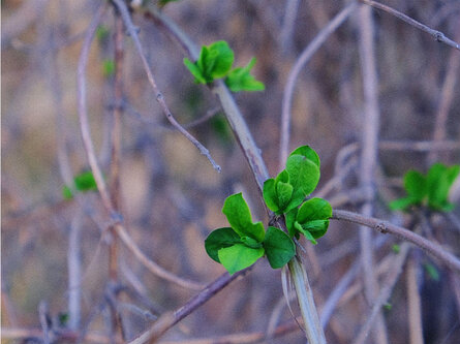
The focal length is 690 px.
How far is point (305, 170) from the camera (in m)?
0.197
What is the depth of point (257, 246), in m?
0.197
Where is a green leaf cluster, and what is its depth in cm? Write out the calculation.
Position in the image: (281, 202)
Opposite edges: (221, 263), (318, 177)
Apparent size = √((318 − 221)² + (263 − 177)²) = 130 px
Physical size ≈ 3.7 cm
Depth = focal length × physical size ÷ apparent size = 690 × 3.7 ÷ 130 = 19.6 cm
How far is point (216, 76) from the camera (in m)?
0.239
